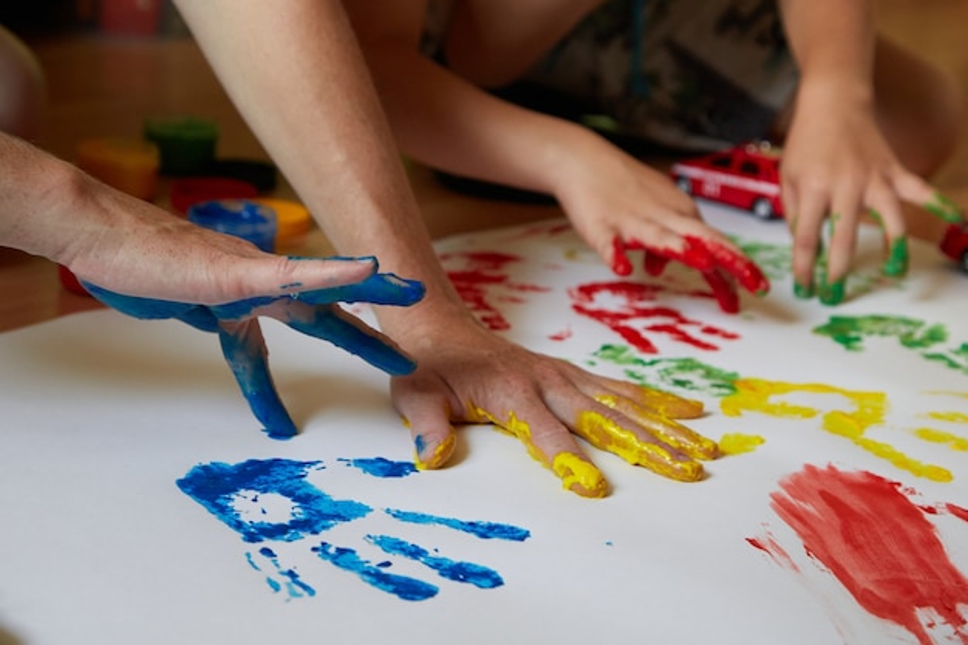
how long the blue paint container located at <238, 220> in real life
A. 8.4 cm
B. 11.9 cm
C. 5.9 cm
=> C
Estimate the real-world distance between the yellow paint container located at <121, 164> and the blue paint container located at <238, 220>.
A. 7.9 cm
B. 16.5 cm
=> B
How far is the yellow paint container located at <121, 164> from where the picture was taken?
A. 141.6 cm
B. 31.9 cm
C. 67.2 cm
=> A
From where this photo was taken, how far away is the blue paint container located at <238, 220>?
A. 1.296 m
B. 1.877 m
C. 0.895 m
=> A
